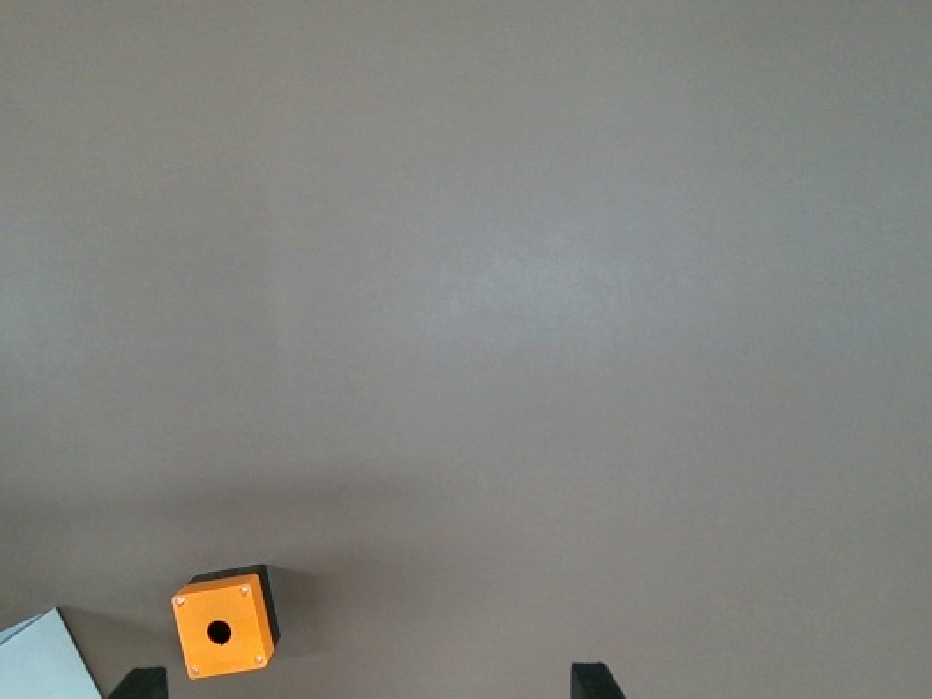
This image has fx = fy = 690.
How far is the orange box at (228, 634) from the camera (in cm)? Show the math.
Real span ≈ 8.7 cm
Opposite edges: (218, 573), (234, 670)
Span in the image = √((234 - 218)² + (670 - 573)²) = 98 px
Depth = focal length × real span / span in the image = 690 × 8.7 / 98 = 61.3 cm
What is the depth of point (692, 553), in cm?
64.9
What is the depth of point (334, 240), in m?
0.627
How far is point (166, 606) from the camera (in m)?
0.661
